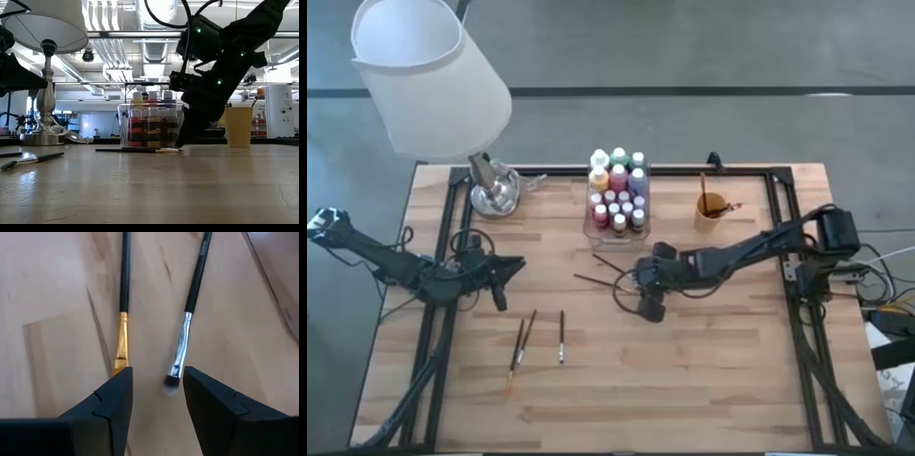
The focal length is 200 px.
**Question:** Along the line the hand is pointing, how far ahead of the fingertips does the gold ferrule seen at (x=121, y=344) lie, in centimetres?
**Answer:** Along the gripper's pointing direction, the gold ferrule seen at (x=121, y=344) lies ahead of the fingertips by 1.9 cm.

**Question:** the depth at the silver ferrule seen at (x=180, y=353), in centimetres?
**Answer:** The depth of the silver ferrule seen at (x=180, y=353) is 12.3 cm.

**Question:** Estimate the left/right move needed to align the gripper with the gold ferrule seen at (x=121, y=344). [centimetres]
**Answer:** To be in line with the gold ferrule seen at (x=121, y=344), the fingertips should slide 2.4 cm to the left.

